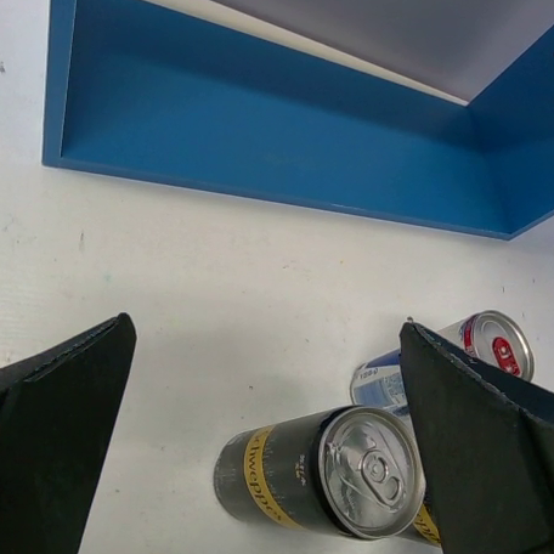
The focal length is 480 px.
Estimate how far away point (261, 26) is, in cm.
51.9
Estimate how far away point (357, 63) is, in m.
0.572
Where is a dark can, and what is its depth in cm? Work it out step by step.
Pixel: (332, 471)
Endpoints: (312, 530), (329, 411)
Span in the image = sqrt((329 - 312)^2 + (530 - 411)^2) = 120 px
Actual span: about 5.3 cm
Depth = focal length * actual span / span in the image = 480 * 5.3 / 120 = 21.2 cm
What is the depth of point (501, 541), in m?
0.080
